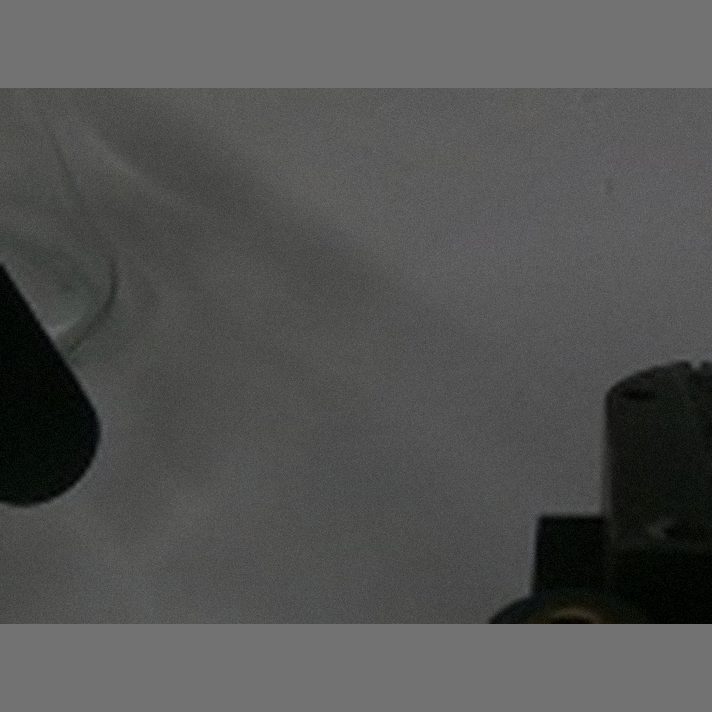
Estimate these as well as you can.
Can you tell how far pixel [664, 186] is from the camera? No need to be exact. 182 mm
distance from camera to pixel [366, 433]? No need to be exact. 160 mm
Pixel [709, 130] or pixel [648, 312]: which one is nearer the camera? Pixel [648, 312]
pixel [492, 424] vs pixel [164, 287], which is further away Pixel [164, 287]
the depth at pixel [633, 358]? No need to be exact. 158 mm
